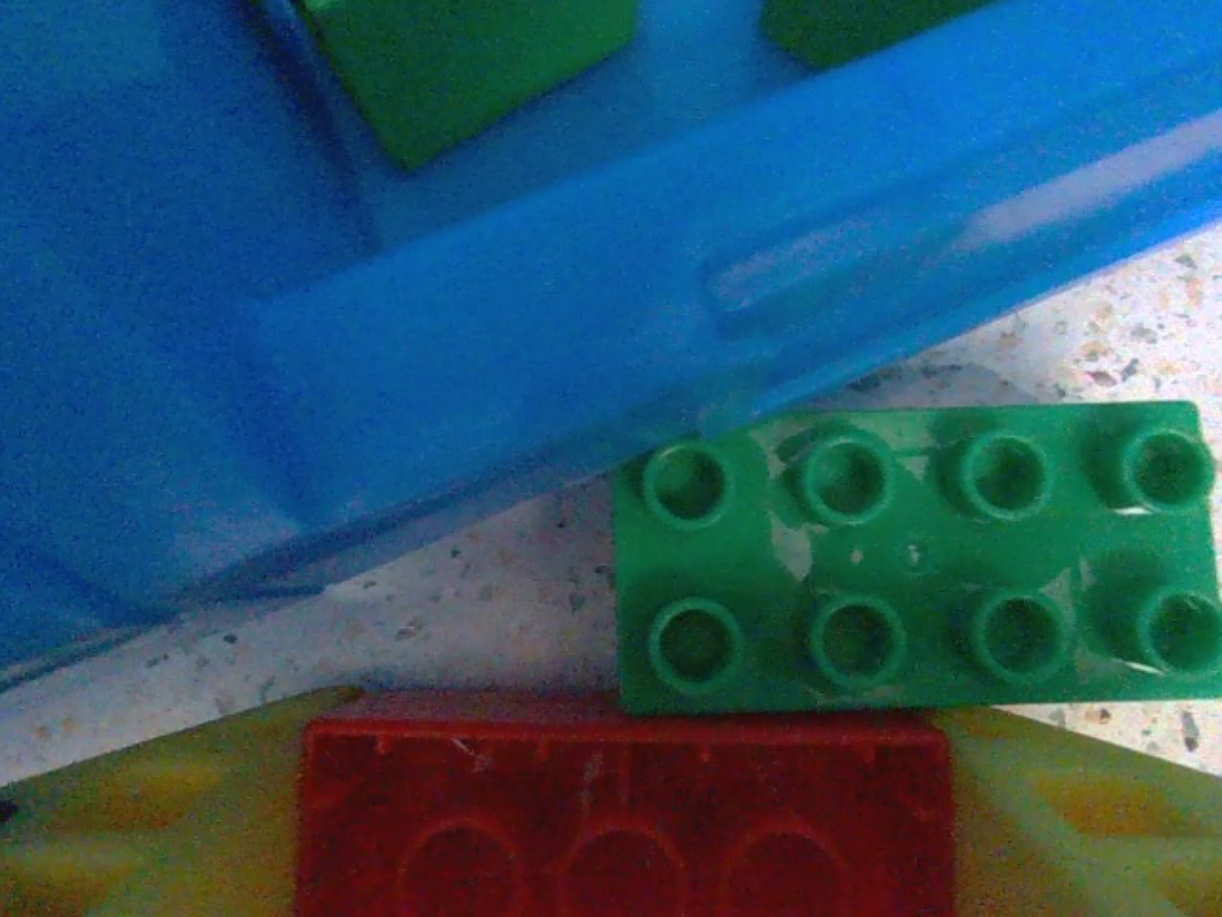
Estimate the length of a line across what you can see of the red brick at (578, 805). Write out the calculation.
True span ≈ 6.4 cm
Endpoints: (298, 805), (953, 805)
Span in pixels = 953 - 298 = 655 px
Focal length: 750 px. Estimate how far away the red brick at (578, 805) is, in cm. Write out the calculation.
Distance from the camera = focal length * true span / span in pixels = 750 * 6.4 / 655 = 7.3 cm
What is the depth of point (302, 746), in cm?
7.2
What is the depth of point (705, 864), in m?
0.070
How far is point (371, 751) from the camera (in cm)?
7.3
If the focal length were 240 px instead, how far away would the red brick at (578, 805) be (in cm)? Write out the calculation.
Distance from the camera = focal length * true span / span in pixels = 240 * 6.4 / 655 = 2.3 cm
